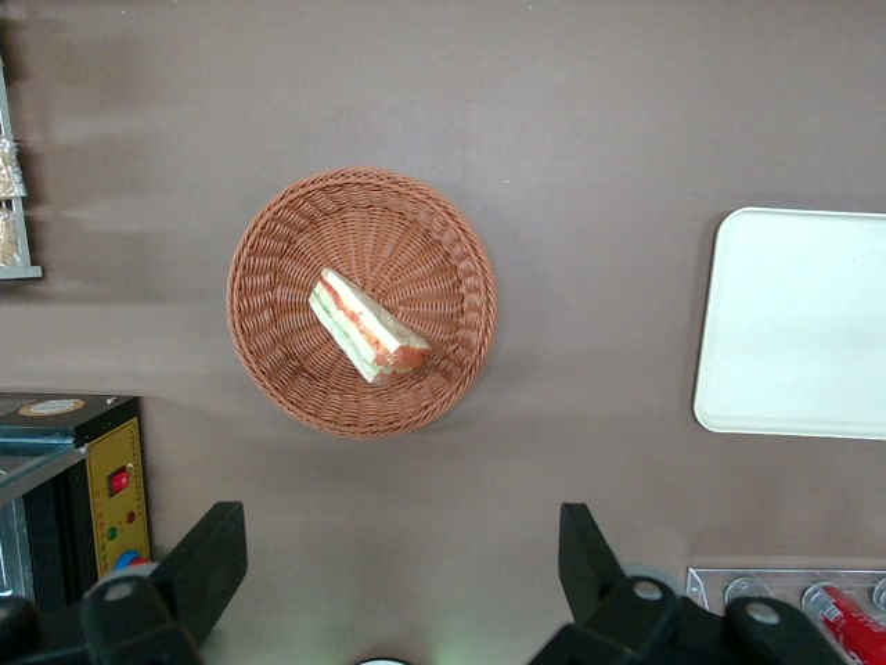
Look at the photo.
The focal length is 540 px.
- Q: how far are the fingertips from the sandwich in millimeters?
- 389 mm.
